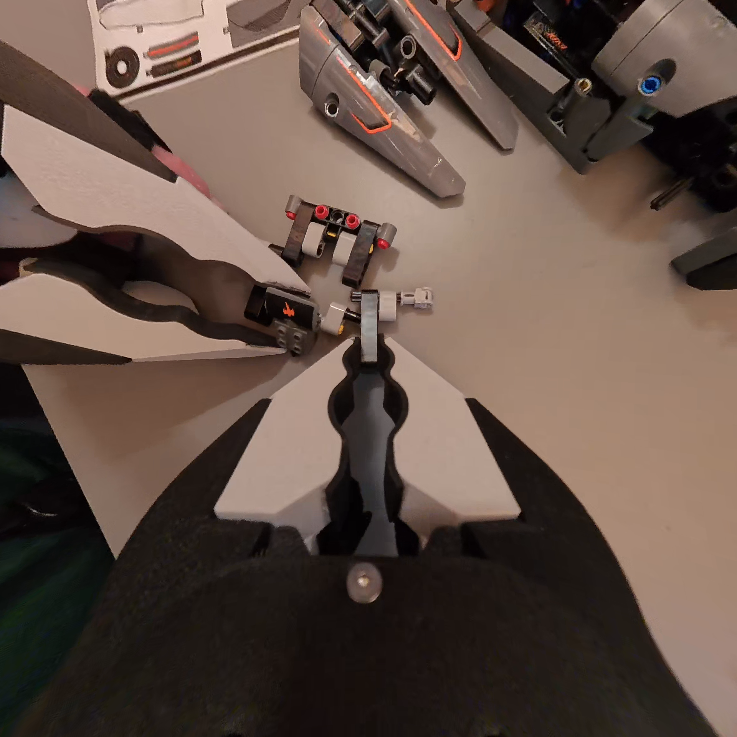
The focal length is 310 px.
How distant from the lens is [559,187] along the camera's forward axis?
0.464 ft

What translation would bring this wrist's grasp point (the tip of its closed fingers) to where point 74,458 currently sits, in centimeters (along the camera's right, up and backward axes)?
(-18.0, -7.0, -3.6)

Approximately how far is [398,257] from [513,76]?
0.296 ft

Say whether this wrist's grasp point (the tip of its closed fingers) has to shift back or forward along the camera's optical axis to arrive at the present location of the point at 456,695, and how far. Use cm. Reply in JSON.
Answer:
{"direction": "back", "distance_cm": 11.4}

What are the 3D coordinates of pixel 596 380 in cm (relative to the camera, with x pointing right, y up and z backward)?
(10.2, -0.5, -13.8)

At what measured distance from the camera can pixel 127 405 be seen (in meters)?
0.182

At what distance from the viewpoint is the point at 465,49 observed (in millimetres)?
141

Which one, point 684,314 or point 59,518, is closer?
point 684,314

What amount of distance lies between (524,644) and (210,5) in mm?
296

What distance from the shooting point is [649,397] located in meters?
0.134

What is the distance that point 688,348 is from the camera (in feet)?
0.431

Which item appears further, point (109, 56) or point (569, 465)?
point (109, 56)

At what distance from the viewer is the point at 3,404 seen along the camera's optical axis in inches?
10.91

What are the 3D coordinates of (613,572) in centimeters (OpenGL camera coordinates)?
(4.3, -3.6, -5.4)

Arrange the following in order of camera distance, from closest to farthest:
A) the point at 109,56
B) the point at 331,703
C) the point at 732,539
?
the point at 331,703 → the point at 732,539 → the point at 109,56

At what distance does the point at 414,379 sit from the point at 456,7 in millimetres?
172

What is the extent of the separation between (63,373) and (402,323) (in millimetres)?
210

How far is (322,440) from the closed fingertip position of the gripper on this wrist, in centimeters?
8.1

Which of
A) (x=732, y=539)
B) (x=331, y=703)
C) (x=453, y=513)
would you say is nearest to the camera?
(x=331, y=703)

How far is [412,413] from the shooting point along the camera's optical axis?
8.9 cm

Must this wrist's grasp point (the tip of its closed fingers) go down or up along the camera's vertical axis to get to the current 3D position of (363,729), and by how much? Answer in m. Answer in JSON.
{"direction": "down", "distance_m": 0.058}

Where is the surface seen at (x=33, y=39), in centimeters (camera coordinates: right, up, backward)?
(-21.2, 20.8, -19.5)

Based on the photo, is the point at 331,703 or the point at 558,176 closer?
the point at 331,703

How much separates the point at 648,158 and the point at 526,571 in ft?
0.583

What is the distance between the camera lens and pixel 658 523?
132 millimetres

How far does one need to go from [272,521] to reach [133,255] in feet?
0.639

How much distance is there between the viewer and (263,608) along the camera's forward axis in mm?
46
